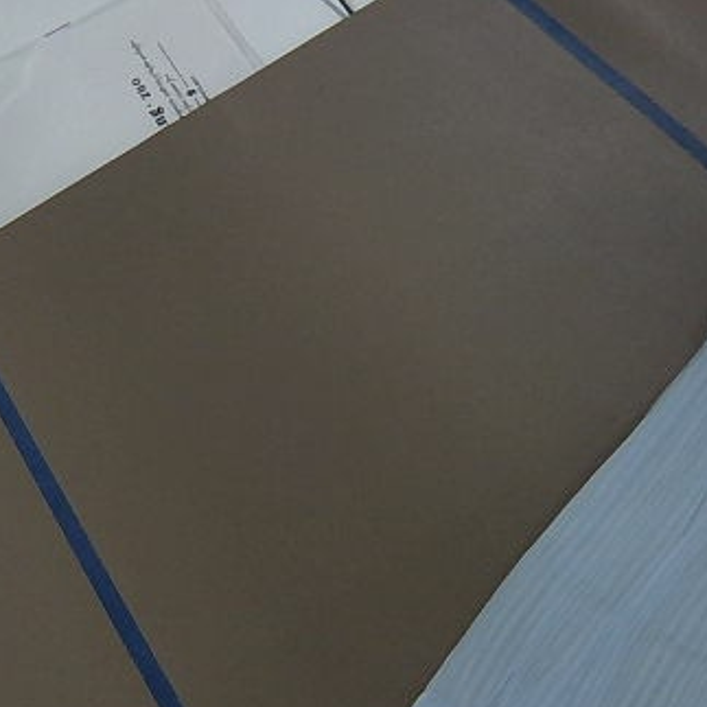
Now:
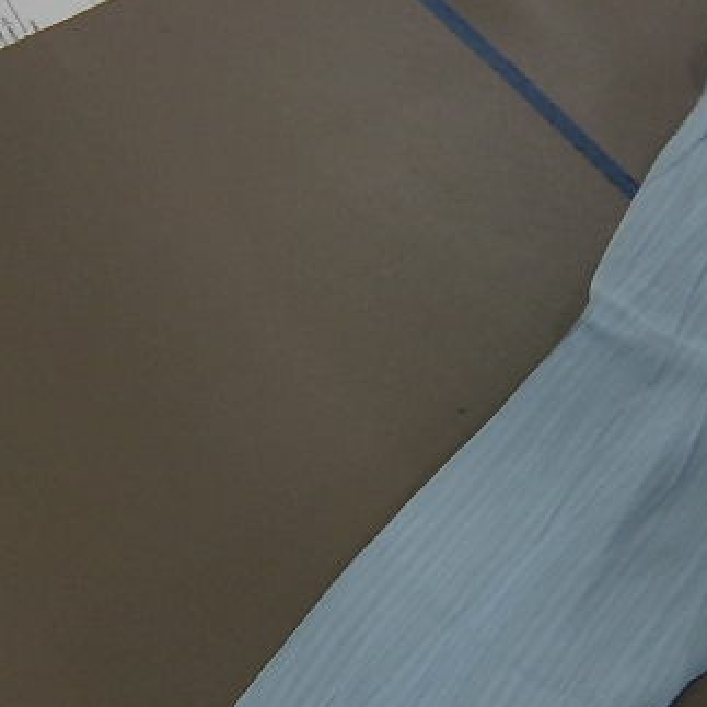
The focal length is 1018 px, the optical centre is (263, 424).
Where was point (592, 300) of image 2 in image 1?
out of view
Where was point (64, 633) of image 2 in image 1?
[281, 626]
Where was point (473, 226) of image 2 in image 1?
[611, 251]
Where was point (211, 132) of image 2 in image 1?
[368, 181]
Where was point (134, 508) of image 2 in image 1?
[330, 520]
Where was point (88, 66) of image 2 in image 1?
[255, 129]
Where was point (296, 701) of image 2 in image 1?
[480, 678]
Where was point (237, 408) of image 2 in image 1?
[410, 429]
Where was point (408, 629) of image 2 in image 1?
[572, 614]
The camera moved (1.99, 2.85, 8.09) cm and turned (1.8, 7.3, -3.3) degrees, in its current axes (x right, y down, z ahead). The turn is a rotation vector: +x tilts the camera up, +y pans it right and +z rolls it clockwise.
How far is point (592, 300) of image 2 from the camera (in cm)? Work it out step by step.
Same point in image 1: out of view, so can't triangulate
Depth ≈ 46.6 cm
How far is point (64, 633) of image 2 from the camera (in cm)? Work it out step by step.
Same point in image 1: (281, 626)
Lens distortion: small
Without the rotation = (281, 626) rotated by (-1.8, -7.3, 3.3) degrees = (138, 658)
Disparity in x = 138 - 64 = 74 px
Pixels from centre = 138 - 263 = -125 px
Depth = (focal length · move right - pixels from centre · move ahead) / disparity = (1018 · 1.99 - (-125) · 8.09) / 74 = (2025.82 - (-1011.25)) / 74 = 3037.07 / 74 = 41.0 cm
